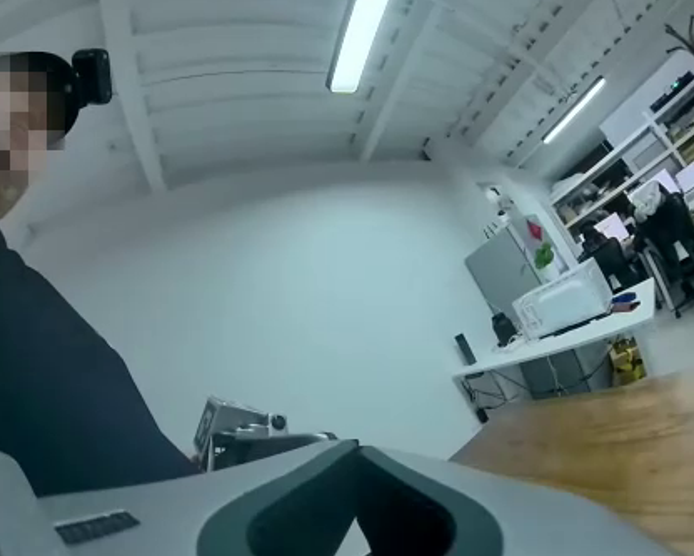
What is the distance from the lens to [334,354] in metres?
1.416

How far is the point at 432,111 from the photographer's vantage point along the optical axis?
229.8 cm

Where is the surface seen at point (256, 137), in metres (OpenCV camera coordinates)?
(-0.708, -1.110, 1.856)

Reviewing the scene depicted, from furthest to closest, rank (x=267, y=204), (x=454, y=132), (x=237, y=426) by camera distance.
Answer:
(x=454, y=132) → (x=267, y=204) → (x=237, y=426)

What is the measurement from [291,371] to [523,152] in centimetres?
446.7

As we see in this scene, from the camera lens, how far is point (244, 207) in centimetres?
174.8

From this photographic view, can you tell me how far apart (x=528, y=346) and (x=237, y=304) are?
1.676 metres

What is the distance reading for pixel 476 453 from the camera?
0.549 m

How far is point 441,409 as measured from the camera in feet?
4.612

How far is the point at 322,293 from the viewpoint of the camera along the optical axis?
1.587m

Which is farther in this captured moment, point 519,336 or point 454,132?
point 454,132

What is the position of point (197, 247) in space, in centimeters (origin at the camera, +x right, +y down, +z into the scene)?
(-94.9, -21.2, 151.0)

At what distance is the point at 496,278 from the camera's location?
5.926ft

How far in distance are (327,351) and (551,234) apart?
11.362ft

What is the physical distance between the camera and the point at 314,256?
169.8 cm

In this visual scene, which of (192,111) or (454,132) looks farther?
(454,132)

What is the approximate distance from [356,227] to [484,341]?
132.4 centimetres

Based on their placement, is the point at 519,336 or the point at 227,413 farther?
the point at 519,336

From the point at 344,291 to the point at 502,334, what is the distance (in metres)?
1.097

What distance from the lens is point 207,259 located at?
1491 mm

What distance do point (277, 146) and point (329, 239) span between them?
3.202 ft

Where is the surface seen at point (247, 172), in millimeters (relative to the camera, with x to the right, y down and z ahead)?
(-781, -845, 1918)

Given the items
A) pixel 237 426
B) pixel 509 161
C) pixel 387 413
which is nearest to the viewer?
pixel 237 426
